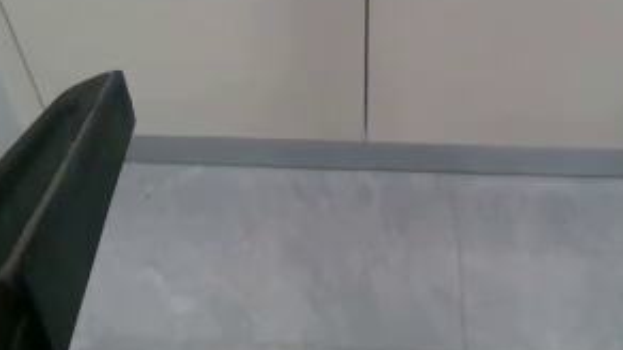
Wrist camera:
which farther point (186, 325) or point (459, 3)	Point (186, 325)
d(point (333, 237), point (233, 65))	25.6 centimetres
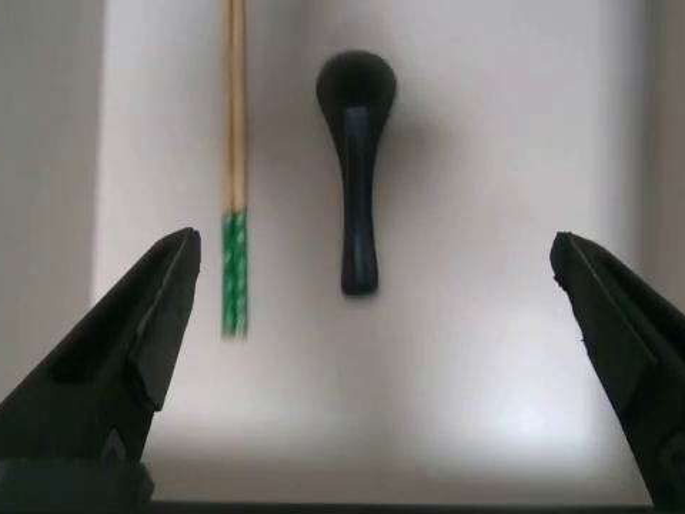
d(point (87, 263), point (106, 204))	3.9 centimetres
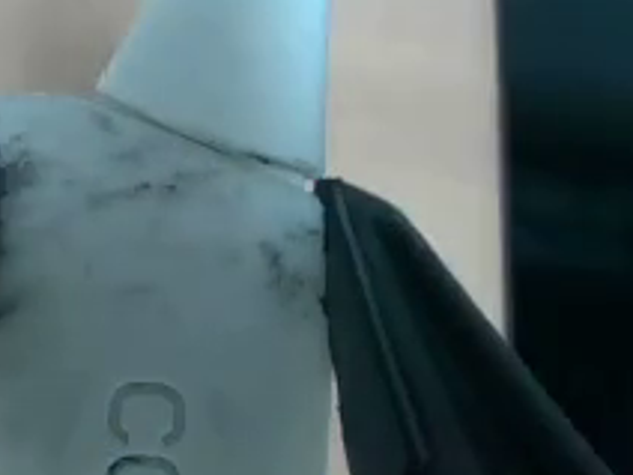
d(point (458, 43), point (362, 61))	3.9 centimetres
